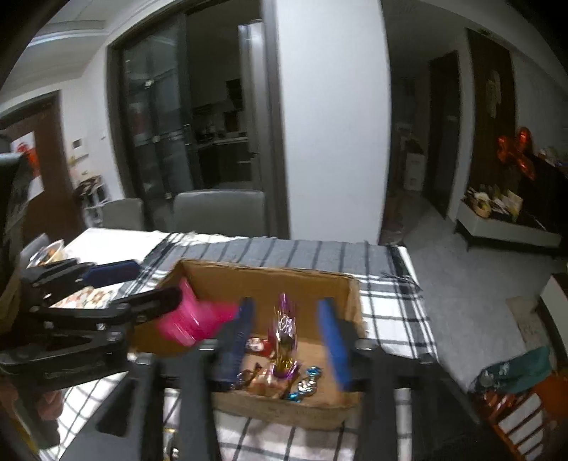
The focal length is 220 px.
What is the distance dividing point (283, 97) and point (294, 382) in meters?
1.24

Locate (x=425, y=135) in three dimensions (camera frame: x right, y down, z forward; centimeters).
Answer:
(202.4, -159.6, 246.0)

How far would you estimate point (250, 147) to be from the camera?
1458 mm

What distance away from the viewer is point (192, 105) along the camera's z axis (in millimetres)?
2903

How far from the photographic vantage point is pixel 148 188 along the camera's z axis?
5.371 ft

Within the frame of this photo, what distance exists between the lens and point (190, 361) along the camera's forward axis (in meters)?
0.07

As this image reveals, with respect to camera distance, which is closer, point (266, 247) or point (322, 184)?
point (266, 247)

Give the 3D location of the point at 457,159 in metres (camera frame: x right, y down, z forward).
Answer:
(1.870, -0.940, 1.730)

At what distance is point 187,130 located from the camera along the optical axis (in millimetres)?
1274

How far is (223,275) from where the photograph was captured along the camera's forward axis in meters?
0.27

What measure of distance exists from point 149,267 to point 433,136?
333.0 centimetres

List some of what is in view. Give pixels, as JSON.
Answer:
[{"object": "purple-and-gold foil packet", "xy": [284, 340]}]

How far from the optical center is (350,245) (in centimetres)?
54.5

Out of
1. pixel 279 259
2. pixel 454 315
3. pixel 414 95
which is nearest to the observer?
pixel 279 259

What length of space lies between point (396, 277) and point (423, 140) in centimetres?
317.6

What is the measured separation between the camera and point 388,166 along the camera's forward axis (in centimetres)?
111.9

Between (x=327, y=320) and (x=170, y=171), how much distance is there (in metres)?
1.82

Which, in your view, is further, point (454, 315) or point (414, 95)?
point (414, 95)
